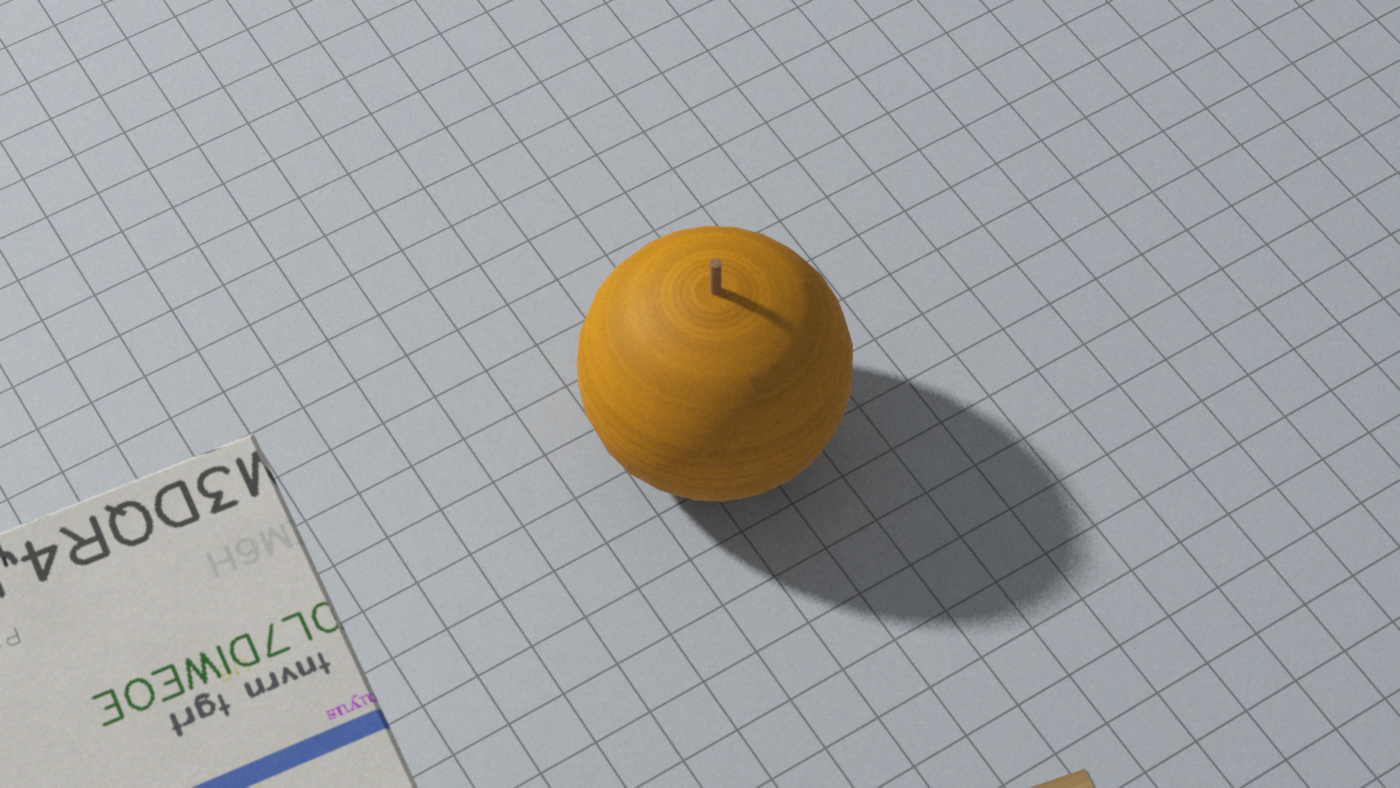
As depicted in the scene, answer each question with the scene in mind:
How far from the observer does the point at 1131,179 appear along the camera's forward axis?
2.193ft

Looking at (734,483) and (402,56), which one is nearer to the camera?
(734,483)

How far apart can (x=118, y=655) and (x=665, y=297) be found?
0.21 meters

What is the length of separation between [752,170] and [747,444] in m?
0.11

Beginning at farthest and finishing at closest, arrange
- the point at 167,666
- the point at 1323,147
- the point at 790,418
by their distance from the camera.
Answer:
1. the point at 1323,147
2. the point at 790,418
3. the point at 167,666

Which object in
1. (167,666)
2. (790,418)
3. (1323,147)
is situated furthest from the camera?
(1323,147)

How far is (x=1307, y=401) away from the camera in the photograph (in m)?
0.63

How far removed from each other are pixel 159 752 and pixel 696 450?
215 mm

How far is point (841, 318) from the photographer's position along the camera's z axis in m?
0.60

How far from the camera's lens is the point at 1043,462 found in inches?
24.57

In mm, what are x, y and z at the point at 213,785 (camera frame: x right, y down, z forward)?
(-69, 55, 381)

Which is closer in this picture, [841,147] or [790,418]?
[790,418]

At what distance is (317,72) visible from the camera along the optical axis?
0.69 meters

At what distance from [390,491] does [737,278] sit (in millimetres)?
99

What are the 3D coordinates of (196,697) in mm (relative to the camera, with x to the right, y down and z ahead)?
(-72, 44, 388)

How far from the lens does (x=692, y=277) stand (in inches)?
22.95

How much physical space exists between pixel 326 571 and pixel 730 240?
118 millimetres

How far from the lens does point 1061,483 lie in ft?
2.04

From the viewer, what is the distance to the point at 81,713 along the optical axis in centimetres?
38.7

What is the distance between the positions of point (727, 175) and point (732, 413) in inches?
4.33

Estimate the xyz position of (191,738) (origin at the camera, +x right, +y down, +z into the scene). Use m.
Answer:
(-0.072, 0.049, 0.385)

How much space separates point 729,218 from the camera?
0.66 m

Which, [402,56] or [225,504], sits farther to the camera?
[402,56]
